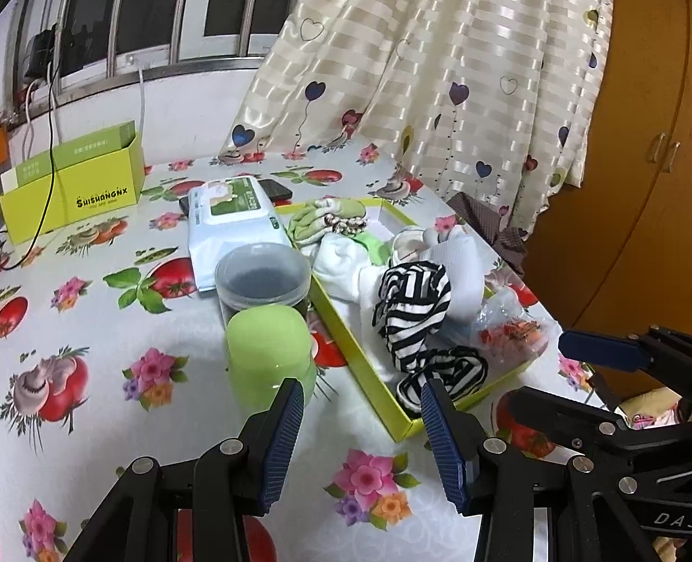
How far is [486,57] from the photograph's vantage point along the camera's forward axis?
0.573m

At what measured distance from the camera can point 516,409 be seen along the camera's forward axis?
11.1 centimetres

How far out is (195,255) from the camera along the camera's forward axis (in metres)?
0.239

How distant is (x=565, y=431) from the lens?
0.289 feet

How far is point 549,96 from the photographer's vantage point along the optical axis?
616 mm

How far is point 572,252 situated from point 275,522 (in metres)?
1.054

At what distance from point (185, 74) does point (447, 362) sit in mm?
656

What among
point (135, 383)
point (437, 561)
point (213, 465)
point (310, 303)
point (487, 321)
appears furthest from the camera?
point (310, 303)

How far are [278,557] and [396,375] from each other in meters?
0.146

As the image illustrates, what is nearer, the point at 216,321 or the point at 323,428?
the point at 323,428

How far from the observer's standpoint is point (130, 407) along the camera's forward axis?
0.558 ft

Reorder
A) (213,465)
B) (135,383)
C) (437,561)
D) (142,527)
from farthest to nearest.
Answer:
(135,383)
(437,561)
(213,465)
(142,527)

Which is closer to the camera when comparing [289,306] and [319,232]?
[289,306]

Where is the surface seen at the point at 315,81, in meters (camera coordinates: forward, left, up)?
(0.508, 0.061, 0.385)

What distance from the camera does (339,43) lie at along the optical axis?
455 mm

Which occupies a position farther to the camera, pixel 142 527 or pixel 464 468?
pixel 464 468

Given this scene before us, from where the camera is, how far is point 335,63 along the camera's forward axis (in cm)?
48.8

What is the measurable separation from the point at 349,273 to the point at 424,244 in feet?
0.243

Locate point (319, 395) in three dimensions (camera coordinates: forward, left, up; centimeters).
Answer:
(20.9, 1.9, -8.1)

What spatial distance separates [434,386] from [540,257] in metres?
1.034

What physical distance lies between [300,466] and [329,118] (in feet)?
2.075

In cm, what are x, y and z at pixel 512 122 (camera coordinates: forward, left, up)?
(66.3, -43.3, 43.5)

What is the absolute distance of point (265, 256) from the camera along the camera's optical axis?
232 millimetres
